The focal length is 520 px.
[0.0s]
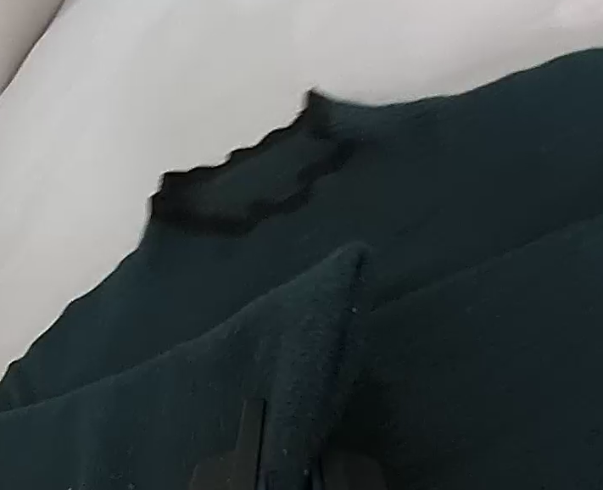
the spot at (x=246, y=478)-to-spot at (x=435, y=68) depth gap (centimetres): 11
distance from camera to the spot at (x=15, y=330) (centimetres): 36
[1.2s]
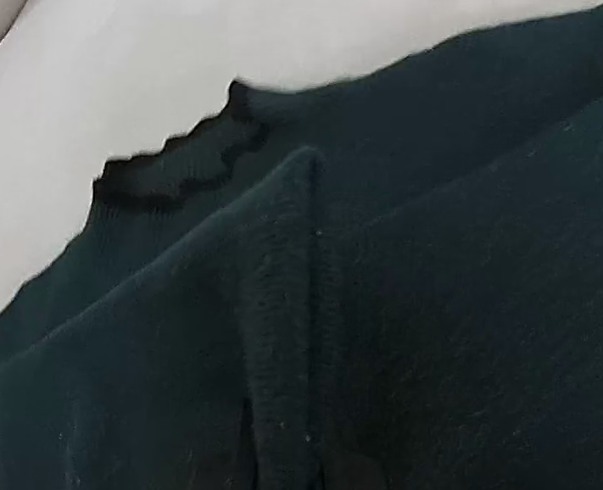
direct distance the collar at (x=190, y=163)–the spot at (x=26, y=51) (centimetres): 62
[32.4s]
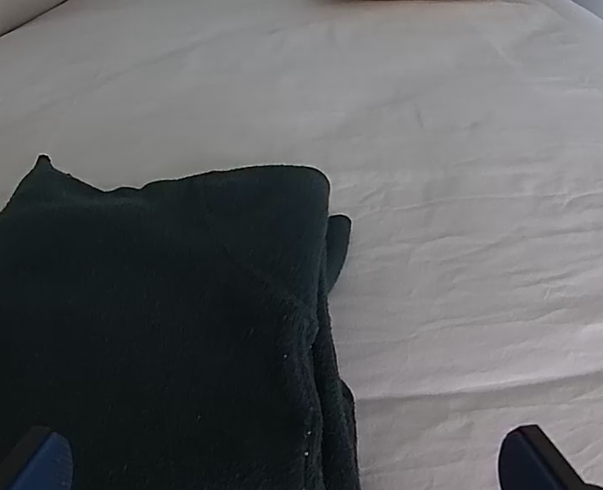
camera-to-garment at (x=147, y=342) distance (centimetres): 25
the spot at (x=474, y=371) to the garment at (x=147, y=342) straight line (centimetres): 17
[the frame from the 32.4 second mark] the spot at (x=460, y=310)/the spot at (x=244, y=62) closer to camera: spot at (x=460, y=310)
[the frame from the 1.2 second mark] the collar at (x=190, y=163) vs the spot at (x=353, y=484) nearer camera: spot at (x=353, y=484)
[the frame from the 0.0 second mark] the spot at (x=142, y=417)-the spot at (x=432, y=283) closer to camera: spot at (x=432, y=283)
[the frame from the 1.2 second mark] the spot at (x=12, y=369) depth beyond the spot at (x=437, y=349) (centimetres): 11
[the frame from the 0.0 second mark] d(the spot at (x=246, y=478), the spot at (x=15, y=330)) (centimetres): 34
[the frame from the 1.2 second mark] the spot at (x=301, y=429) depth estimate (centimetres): 10
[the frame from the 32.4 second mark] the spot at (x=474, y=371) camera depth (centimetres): 27
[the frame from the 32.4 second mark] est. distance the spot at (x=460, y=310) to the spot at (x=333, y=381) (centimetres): 10
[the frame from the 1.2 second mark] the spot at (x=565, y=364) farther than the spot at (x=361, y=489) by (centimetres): 2
